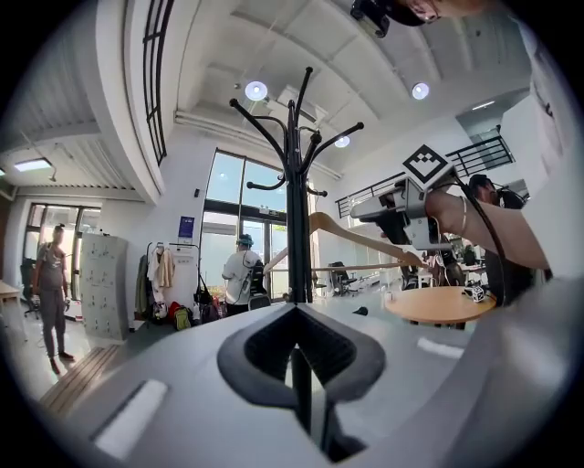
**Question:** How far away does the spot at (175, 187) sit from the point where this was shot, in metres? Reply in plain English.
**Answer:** Somewhere near 2.57 m.

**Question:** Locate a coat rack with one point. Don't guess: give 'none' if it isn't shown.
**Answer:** (295, 184)

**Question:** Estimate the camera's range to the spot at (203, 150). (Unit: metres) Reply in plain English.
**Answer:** It's about 3.08 m away.

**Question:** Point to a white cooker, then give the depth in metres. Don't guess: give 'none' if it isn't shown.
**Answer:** none

